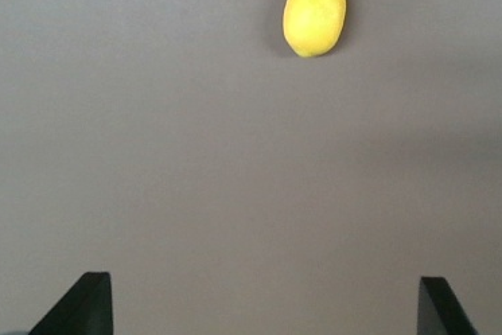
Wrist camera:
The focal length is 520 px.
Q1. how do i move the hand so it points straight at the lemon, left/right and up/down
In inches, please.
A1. Right 1.0 in; up 4.7 in

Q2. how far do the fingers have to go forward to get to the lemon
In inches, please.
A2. 14.2 in

